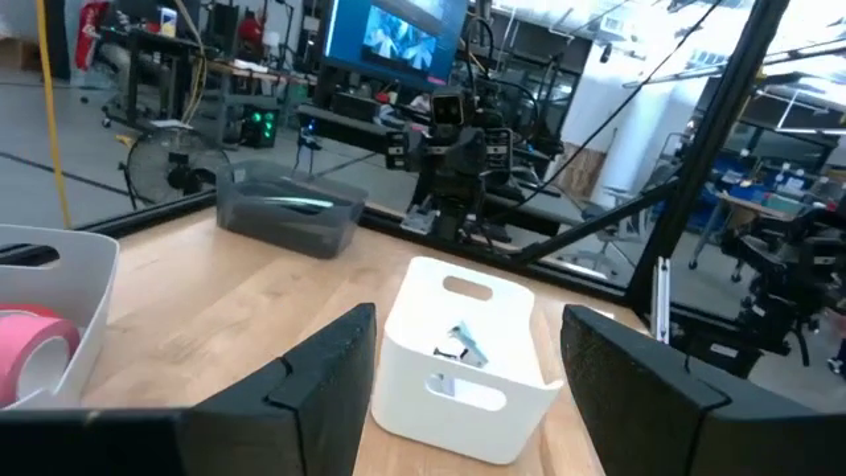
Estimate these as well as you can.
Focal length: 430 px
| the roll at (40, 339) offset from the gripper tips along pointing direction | 11.3 cm |
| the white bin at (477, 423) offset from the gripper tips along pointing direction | 15.5 cm |
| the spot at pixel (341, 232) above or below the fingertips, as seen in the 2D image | Above |
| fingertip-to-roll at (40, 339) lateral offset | Left by 23.3 cm |
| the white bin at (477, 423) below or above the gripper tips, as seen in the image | Below |
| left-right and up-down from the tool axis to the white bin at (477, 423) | Right by 2.7 cm, down by 17.9 cm |
